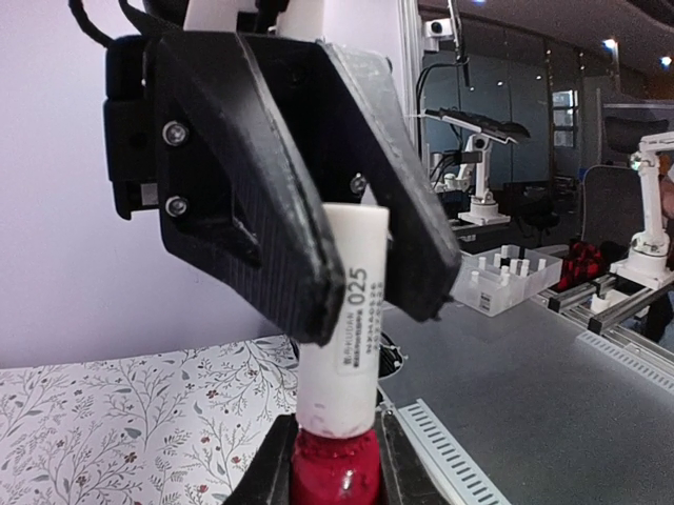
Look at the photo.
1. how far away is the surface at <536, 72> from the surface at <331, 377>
4.928 m
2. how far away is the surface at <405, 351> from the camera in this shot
0.568 m
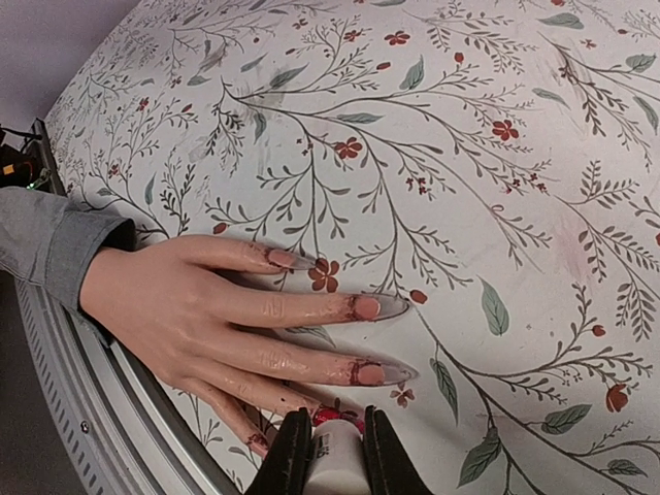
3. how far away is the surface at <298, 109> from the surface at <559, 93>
0.163 m
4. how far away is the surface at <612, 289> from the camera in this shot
0.123 m
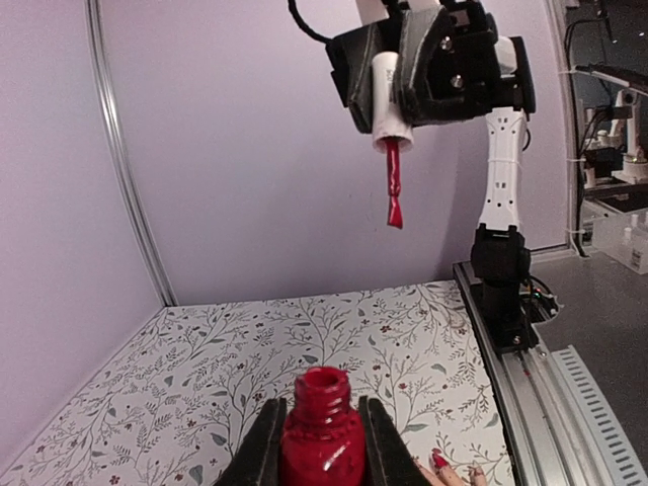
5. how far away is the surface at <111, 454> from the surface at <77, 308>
0.345 m
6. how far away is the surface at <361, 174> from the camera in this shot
0.685 m
